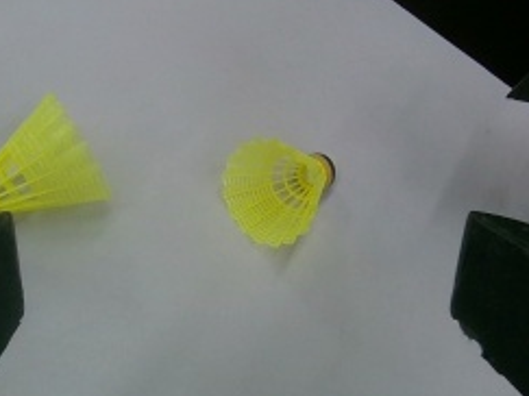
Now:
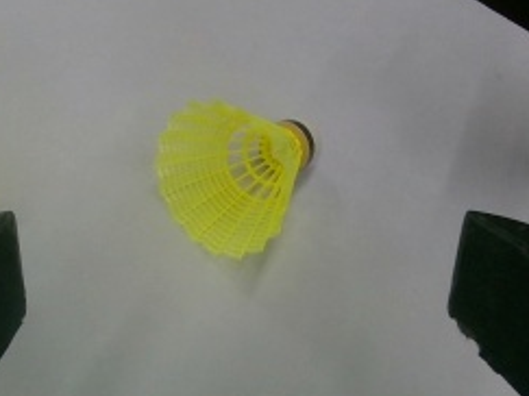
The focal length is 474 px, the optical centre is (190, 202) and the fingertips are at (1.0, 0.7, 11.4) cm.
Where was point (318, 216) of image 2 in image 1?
[334, 225]
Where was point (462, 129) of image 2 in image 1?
[453, 170]
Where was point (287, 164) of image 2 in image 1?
[315, 185]
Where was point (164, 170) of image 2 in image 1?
[227, 180]
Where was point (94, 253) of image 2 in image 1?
[176, 235]
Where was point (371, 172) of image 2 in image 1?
[377, 197]
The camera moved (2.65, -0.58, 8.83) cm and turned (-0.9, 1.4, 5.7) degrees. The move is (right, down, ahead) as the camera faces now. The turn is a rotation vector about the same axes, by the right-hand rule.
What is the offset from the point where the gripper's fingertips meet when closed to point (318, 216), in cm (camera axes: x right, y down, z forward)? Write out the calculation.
Match in image 1: (334, 225)
Lens distortion: small
Corrected for the turn = (334, 225) rotated by (0.9, -1.4, -5.7) degrees = (323, 204)
Disparity in y = 204 - 216 = -12 px
Pixels from centre = 204 - 202 = 2 px
Depth = (focal length · move down - pixels from centre · move ahead) / disparity = (474 · (-0.58) - 2 · 8.83) / (-12) = (-274.92 - 17.66) / (-12) = -292.58 / (-12) = 24.4 cm
Right of the camera = (x - centre x) · depth / focal length = (318 - 190) · 24.4 / 474 = 6.6 cm
Down from the camera = (y - centre y) · depth / focal length = (216 - 202) · 24.4 / 474 = 0.7 cm
From the fingertips = (right, down, depth) - fingertips = (6.6, 0.7, 24.4) - (1.0, 0.7, 11.4) = (5.6, 0.0, 13.0) cm
Is that point where the fingertips would close? no
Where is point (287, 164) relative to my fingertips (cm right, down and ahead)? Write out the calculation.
Match in image 1: (315, 185)
Lens distortion: small, but there's too little parallax to triangulate reliably
Depth by eye ≈ 20.3 cm
Right of the camera = (x - centre x) · depth / focal length = (287 - 190) · 20.3 / 474 = 4.2 cm
Down from the camera = (y - centre y) · depth / focal length = (164 - 202) · 20.3 / 474 = -1.6 cm
From the fingertips = (right, down, depth) - fingertips = (4.2, -1.6, 20.3) - (1.0, 0.7, 11.4) = (3.2, -2.3, 8.9) cm
Is that point where the fingertips would close? no
